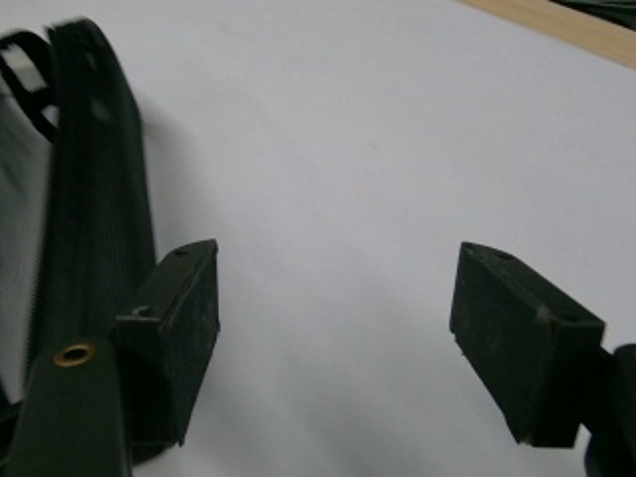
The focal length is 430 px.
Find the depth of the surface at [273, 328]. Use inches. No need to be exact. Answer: 7in
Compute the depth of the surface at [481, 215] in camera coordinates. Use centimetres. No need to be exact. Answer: 22cm
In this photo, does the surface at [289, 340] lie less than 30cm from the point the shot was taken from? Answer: yes
